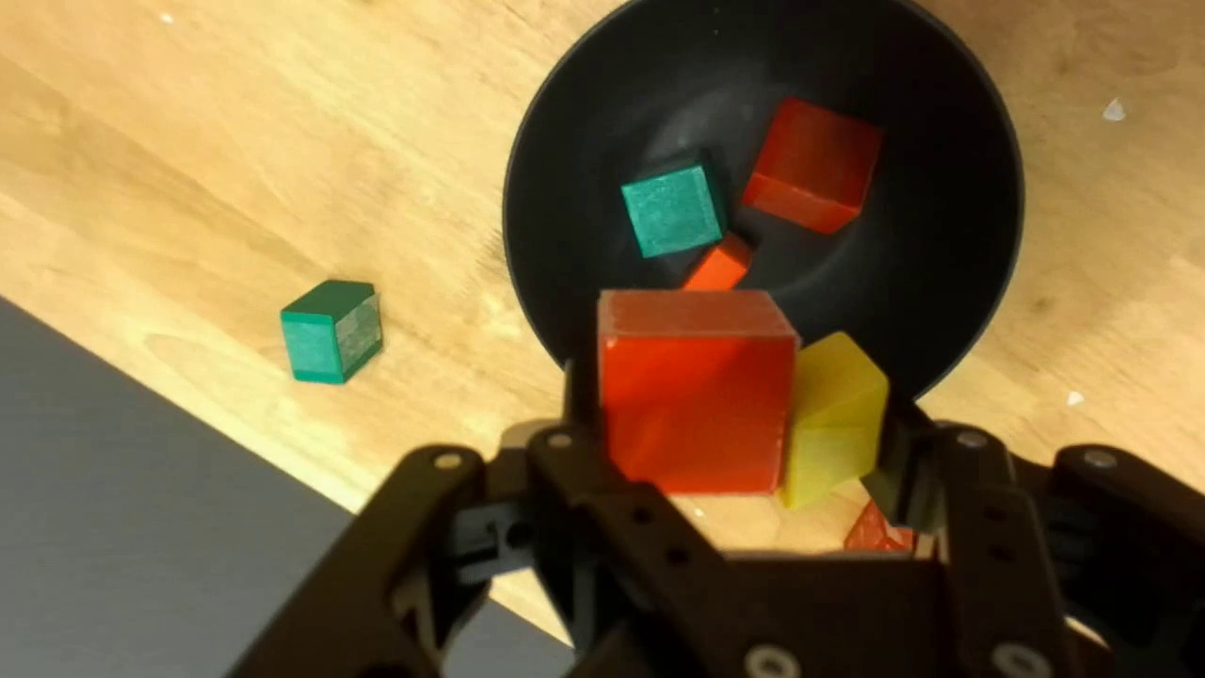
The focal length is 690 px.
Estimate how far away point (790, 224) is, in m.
0.291
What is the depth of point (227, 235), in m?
0.356
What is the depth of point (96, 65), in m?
0.328
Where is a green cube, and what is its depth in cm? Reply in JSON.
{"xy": [672, 208], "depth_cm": 27.1}
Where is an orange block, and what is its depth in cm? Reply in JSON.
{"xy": [719, 264], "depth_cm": 27.3}
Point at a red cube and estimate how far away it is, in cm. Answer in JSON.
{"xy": [698, 411], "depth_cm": 12.4}
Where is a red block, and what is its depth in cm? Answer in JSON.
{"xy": [816, 164], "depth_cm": 24.9}
